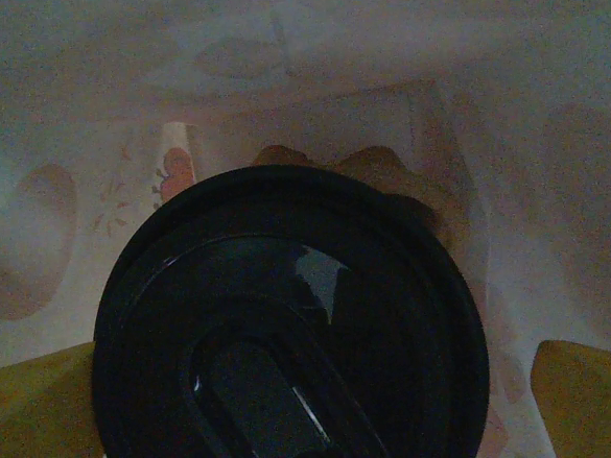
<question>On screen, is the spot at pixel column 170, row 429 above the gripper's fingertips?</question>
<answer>No</answer>
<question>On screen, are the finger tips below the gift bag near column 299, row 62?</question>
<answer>Yes</answer>
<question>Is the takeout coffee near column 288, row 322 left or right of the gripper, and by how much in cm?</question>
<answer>Left: 0.8 cm</answer>
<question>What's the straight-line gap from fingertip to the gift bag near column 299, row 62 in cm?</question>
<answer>~14.7 cm</answer>
